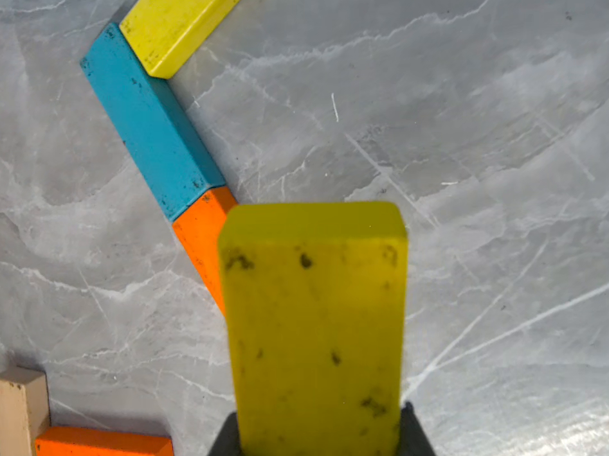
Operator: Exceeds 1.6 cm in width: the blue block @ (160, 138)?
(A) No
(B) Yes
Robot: (B) Yes
